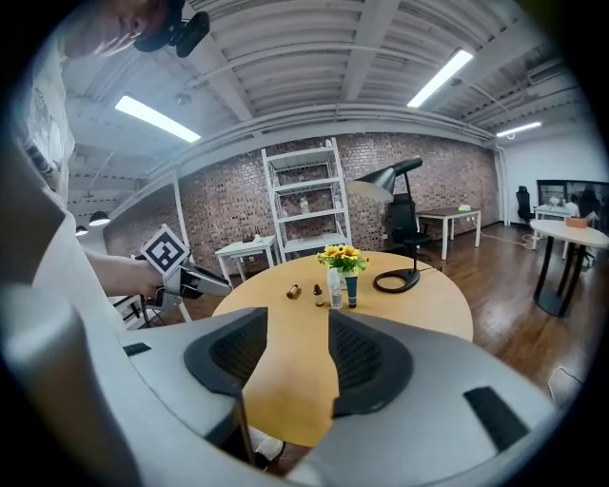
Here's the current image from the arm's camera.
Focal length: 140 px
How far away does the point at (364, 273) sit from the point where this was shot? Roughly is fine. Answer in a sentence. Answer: The camera is 0.6 metres from the point at (364, 273).
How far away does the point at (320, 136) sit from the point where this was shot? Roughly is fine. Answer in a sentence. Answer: The camera is 2.3 metres from the point at (320, 136).
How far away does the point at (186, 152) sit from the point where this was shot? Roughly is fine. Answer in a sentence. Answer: The camera is 2.0 metres from the point at (186, 152).
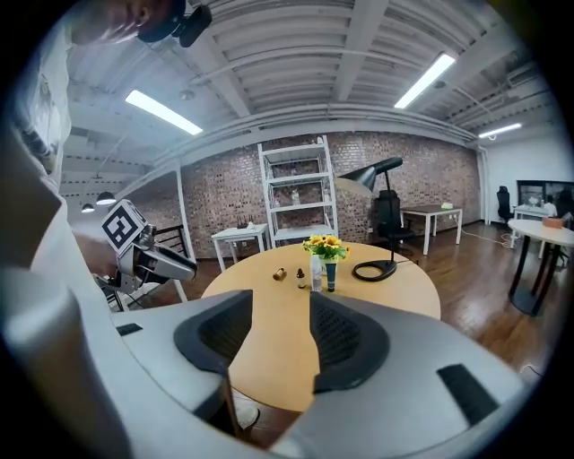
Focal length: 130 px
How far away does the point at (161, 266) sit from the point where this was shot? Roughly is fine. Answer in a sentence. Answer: The camera is 0.2 metres from the point at (161, 266).
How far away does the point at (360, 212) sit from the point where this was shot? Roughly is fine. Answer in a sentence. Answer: The camera is 2.4 metres from the point at (360, 212).
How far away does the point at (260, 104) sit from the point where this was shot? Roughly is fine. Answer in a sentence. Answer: The camera is 2.0 metres from the point at (260, 104).
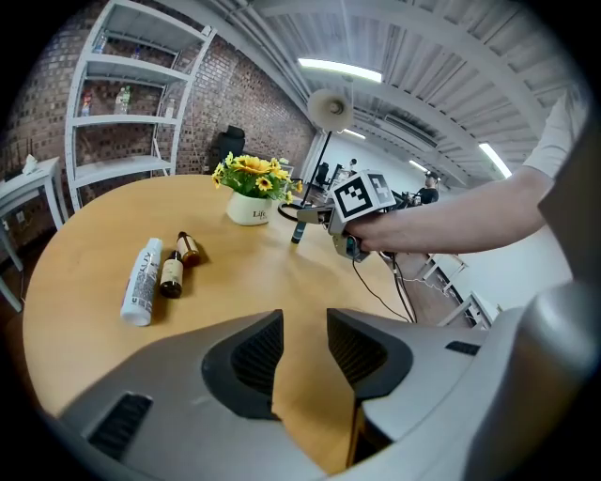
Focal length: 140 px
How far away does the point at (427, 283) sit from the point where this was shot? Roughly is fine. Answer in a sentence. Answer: The camera is 2.4 metres from the point at (427, 283).
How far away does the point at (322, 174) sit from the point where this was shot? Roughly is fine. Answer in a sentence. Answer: The camera is 5.4 metres from the point at (322, 174).
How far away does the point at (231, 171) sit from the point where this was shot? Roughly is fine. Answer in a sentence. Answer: The camera is 0.3 metres from the point at (231, 171).
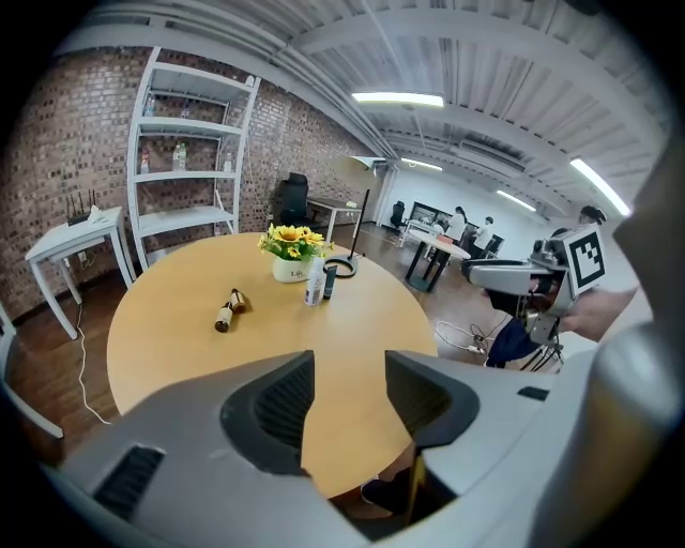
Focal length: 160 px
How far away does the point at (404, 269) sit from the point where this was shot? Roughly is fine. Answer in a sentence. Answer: The camera is 3.0 metres from the point at (404, 269).
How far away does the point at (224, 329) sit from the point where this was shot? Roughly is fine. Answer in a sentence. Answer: The camera is 0.3 metres from the point at (224, 329).
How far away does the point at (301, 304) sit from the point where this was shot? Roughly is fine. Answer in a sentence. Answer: The camera is 0.4 metres from the point at (301, 304).
